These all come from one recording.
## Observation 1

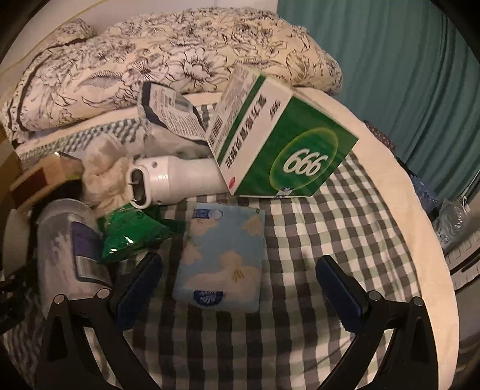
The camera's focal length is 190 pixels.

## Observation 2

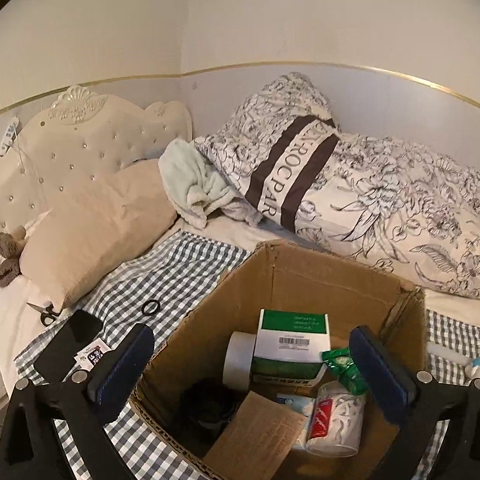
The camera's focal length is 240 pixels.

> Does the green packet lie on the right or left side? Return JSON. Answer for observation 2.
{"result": "right"}
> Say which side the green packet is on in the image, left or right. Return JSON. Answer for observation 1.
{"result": "left"}
